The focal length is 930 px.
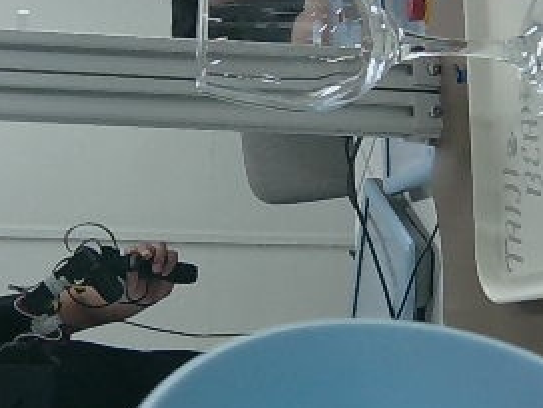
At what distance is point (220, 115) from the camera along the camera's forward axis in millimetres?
668

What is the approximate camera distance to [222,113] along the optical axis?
2.193 feet

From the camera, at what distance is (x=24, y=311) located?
1.27 m

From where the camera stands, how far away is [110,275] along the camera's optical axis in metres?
1.32

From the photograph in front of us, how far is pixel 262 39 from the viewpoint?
47.0 centimetres

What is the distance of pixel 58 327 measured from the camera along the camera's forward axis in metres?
1.28

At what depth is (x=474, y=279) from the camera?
62.9cm

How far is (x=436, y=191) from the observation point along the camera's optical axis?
2.290ft

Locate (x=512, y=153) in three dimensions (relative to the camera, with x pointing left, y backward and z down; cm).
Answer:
(-14.8, -56.5, -3.1)

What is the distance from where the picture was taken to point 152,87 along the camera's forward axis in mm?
663
